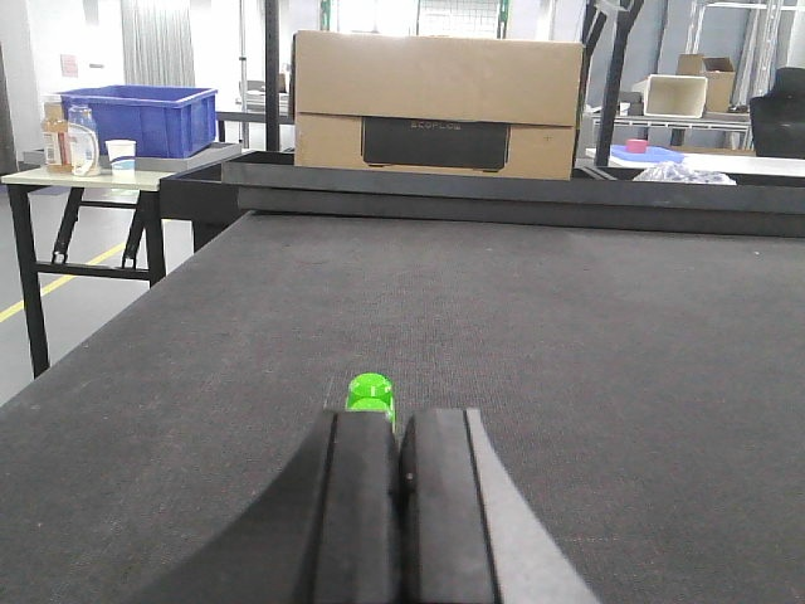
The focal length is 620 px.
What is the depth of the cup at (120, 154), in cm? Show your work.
Real span: about 6.9 cm
Endpoints: (120, 140), (120, 171)
Span in the image = 171 - 140 = 31 px
Depth = focal length * real span / span in the image = 620 * 6.9 / 31 = 138.0 cm
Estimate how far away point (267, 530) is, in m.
0.079
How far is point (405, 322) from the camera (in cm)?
60.3
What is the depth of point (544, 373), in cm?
51.1
